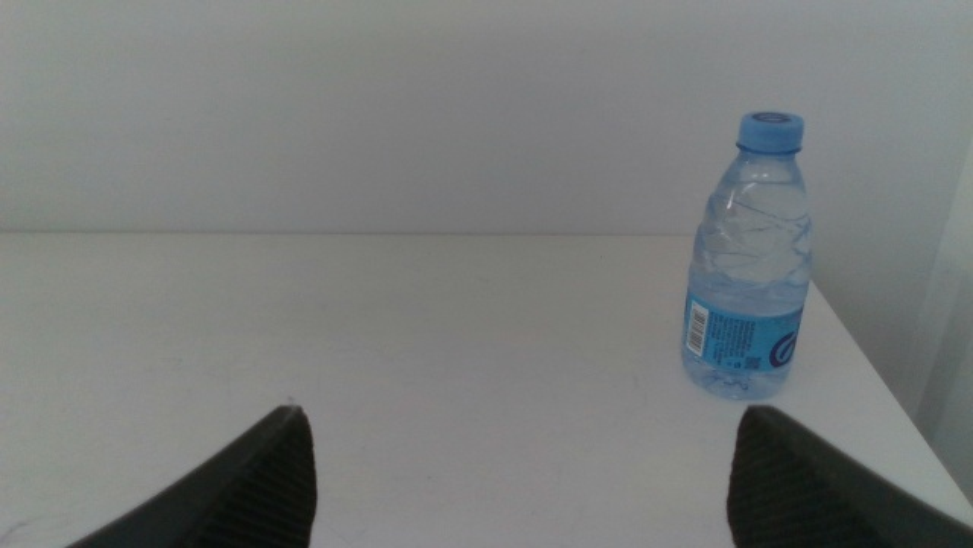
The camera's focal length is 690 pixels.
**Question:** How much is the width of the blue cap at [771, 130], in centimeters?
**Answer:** 3.1 cm

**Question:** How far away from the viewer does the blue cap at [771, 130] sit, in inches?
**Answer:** About 13.8 in.

